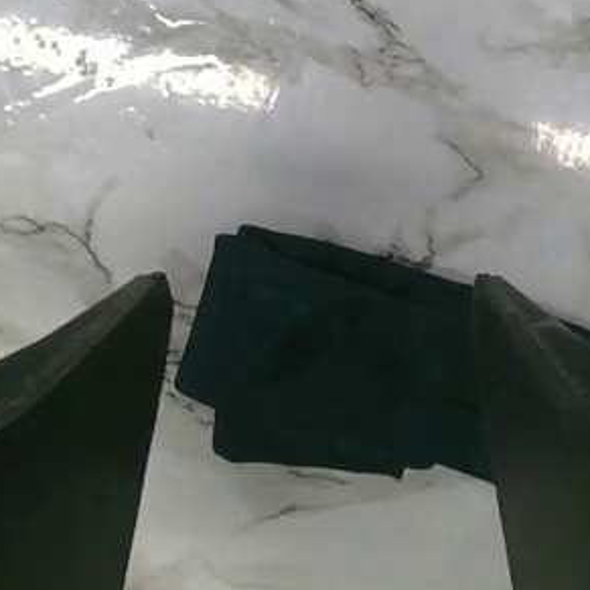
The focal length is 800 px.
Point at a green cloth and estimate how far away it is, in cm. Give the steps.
Position in the image: (329, 349)
Edges: (329, 467), (349, 249)
Apparent size = √((349 − 329)² + (467 − 249)²) = 219 px
True size ≈ 6.1 cm
Distance = focal length × true size ÷ apparent size = 800 × 6.1 ÷ 219 = 22.3 cm
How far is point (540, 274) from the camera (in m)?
0.231
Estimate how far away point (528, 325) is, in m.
0.115
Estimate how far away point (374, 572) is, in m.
0.230
